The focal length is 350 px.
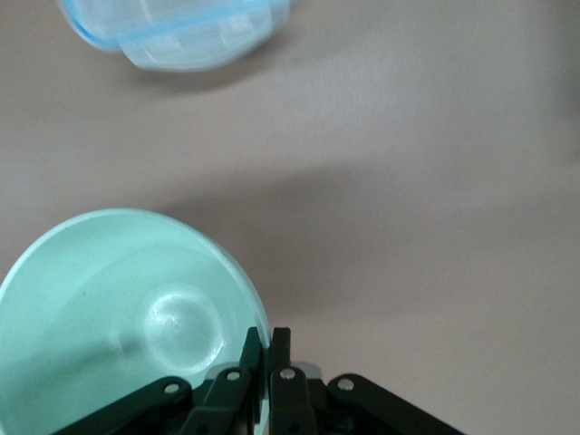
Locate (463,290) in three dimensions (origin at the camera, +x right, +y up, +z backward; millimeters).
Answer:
(137, -57, -279)

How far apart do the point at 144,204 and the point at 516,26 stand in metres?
0.293

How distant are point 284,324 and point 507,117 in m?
0.230

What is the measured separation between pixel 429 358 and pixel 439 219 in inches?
4.54

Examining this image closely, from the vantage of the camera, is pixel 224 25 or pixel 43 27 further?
pixel 43 27

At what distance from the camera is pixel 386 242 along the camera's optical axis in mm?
273

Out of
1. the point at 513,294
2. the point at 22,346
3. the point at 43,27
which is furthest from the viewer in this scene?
the point at 513,294

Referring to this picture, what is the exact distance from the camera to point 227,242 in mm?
274

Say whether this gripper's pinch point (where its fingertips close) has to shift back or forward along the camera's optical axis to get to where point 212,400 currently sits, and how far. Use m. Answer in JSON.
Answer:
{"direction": "back", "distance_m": 0.062}

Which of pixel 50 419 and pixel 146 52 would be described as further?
pixel 146 52

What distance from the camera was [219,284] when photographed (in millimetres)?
193

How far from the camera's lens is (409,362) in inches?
11.30

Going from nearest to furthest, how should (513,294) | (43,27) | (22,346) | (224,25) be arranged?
(22,346) → (224,25) → (43,27) → (513,294)

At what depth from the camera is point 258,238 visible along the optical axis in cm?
27.3

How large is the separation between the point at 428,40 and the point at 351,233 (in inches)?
5.76

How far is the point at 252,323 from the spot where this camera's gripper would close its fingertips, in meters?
0.024

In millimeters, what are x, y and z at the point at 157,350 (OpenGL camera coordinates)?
(-79, -77, -204)

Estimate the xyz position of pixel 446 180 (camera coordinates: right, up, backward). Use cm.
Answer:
(11.5, 2.9, -26.1)

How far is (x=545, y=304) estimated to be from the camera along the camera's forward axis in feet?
0.902

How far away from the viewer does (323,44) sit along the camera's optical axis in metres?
0.242

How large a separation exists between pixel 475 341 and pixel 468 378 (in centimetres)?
3.2

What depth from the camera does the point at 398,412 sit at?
0.096 m

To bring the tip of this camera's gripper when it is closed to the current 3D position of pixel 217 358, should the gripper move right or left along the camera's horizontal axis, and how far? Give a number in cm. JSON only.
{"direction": "left", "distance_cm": 3.3}

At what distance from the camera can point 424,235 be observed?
0.271 meters

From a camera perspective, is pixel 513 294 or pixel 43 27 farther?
pixel 513 294

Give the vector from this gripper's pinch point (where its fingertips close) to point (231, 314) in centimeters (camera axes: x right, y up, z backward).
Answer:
(-2.3, 0.7, -3.2)

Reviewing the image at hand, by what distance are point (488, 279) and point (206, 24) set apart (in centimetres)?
26.7
